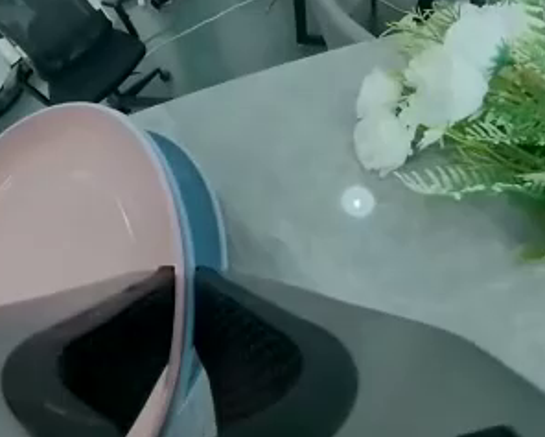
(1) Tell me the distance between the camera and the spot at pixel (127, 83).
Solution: 137.4 cm
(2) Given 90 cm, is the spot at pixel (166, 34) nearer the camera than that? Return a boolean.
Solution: False
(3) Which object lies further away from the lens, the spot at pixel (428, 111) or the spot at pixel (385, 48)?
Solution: The spot at pixel (385, 48)
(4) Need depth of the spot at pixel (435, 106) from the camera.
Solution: 12.9 cm
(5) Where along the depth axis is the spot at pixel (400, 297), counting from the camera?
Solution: 15.5 cm
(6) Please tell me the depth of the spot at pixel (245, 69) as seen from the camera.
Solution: 131.4 cm
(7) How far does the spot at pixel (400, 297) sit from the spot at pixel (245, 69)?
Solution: 142.6 cm
